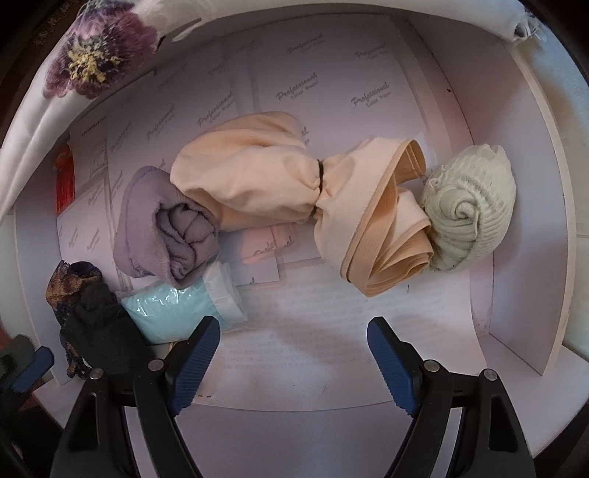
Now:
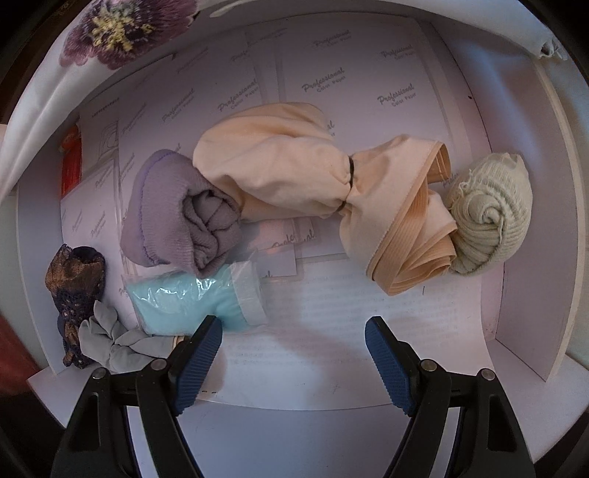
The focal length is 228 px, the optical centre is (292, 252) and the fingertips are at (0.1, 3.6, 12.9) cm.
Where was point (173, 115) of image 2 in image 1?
[156, 131]
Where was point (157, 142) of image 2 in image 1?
[143, 158]
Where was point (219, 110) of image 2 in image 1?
[198, 125]
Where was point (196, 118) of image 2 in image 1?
[178, 134]
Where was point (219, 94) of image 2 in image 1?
[198, 109]
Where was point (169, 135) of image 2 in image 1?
[153, 152]
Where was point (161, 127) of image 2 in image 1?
[146, 143]
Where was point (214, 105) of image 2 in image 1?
[194, 120]
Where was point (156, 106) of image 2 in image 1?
[140, 123]
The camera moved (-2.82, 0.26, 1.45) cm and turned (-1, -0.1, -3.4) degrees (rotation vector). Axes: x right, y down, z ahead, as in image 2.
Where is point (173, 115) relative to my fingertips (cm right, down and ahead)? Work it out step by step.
Match in image 1: (156, 131)
Lens distortion: too large to triangulate
Depth ≈ 14.2 cm
Right of the camera ≈ -9.7 cm
Down from the camera ≈ -11.3 cm
Offset = (right, down, depth) - fingertips = (-9.7, -11.3, 14.2) - (0.1, 3.6, 12.9) = (-9.8, -14.9, 1.3) cm
If I closed now, would that point be between the fingertips? no
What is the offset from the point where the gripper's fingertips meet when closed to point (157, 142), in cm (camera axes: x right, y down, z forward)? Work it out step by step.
Match in image 1: (143, 158)
Lens distortion: too large to triangulate
Depth ≈ 14.7 cm
Right of the camera ≈ -11.1 cm
Down from the camera ≈ -9.1 cm
Offset = (right, down, depth) - fingertips = (-11.1, -9.1, 14.7) - (0.1, 3.6, 12.9) = (-11.2, -12.7, 1.8) cm
If I closed now, would that point be between the fingertips? no
